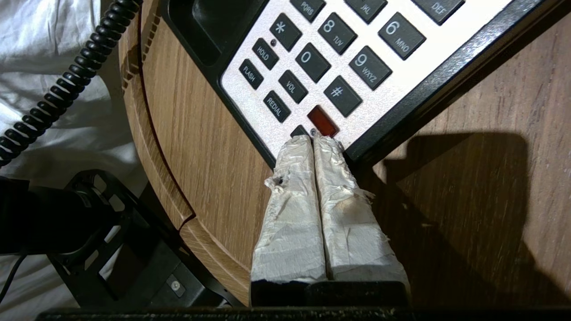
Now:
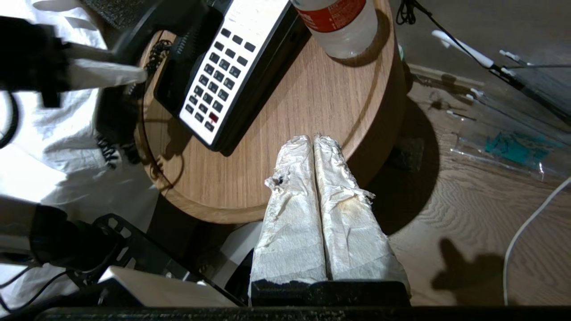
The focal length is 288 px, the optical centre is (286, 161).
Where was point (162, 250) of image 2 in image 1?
[168, 242]
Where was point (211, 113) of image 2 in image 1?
[318, 110]
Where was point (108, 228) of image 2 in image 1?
[91, 193]
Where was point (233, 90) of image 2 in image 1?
[415, 60]
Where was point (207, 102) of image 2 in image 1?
[309, 73]
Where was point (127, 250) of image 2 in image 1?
[119, 230]
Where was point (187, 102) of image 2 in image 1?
[247, 54]
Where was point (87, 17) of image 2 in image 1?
out of view
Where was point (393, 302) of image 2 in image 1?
on the gripper
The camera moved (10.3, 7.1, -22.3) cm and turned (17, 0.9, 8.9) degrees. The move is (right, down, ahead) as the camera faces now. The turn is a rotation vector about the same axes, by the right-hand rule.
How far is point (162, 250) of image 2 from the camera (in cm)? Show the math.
Same point in image 1: (168, 242)
Lens distortion: small
With the camera's turn undone = (168, 242) rotated by (-17, -0.9, -8.9) degrees = (167, 369)
Shift in y = 369 - 250 = 119 px
Pixels from centre = 369 - 161 = 208 px
Depth = (focal length × move down - pixels from centre × move ahead) / shift = (288 × 7.1 - 208 × (-22.3)) / 119 = (2044.8 - (-4638.4)) / 119 = 6683.2 / 119 = 56.2 cm
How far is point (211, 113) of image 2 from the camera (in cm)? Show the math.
Same point in image 1: (318, 110)
Lens distortion: small
With the camera's turn undone = (318, 110) rotated by (-17, -0.9, -8.9) degrees = (312, 192)
Shift in x = 312 - 211 = 101 px
Pixels from centre = 312 - 286 = 26 px
Depth = (focal length × move right - pixels from centre × move ahead) / shift = (288 × 10.3 - 26 × (-22.3)) / 101 = (2966.4 - (-579.8)) / 101 = 3546.2 / 101 = 35.1 cm
